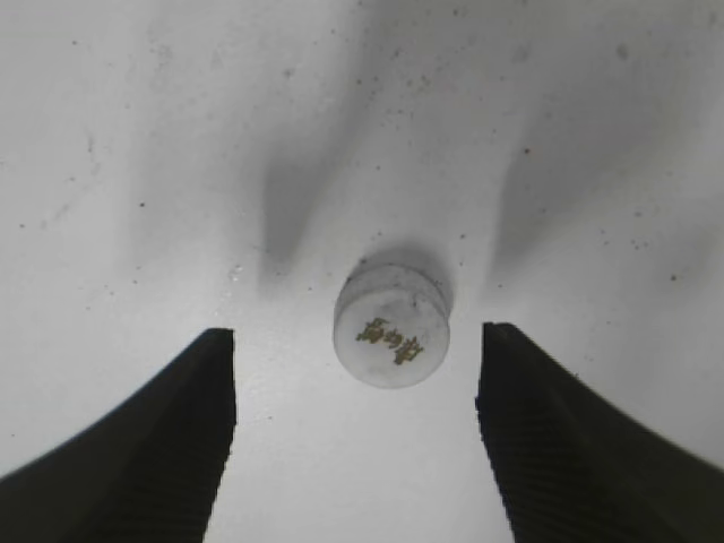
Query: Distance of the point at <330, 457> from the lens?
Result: Roughly 16.0 cm.
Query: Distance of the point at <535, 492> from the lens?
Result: Roughly 9.0 cm.
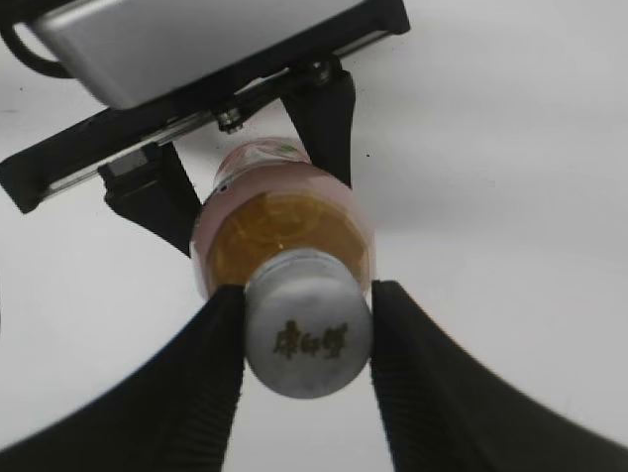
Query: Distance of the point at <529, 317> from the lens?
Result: Roughly 36.6 cm.
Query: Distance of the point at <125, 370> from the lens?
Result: Roughly 32.5 cm.
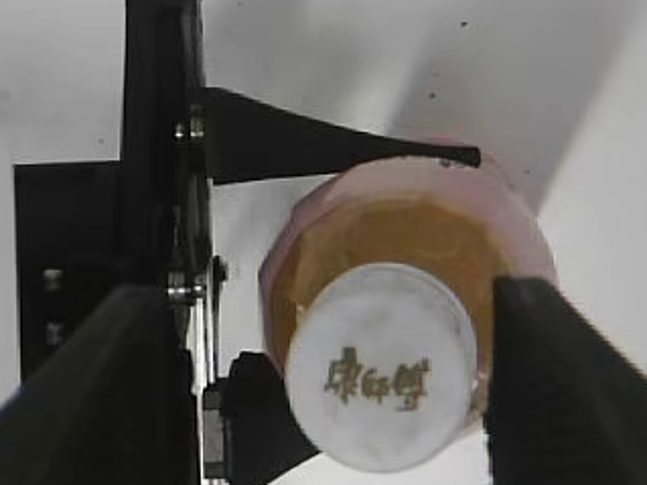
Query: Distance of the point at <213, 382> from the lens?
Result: Roughly 25.6 cm.
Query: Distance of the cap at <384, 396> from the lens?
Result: Roughly 14.9 cm.
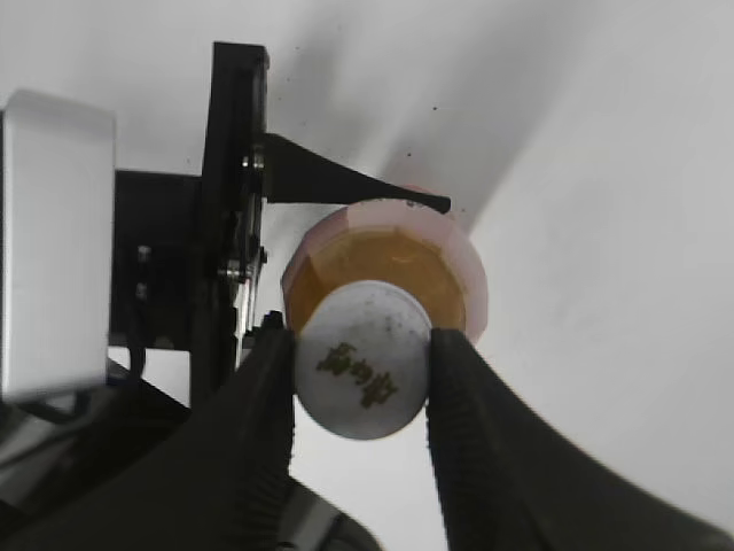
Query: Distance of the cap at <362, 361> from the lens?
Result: Roughly 10.6 cm.
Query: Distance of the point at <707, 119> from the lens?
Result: Roughly 30.3 cm.
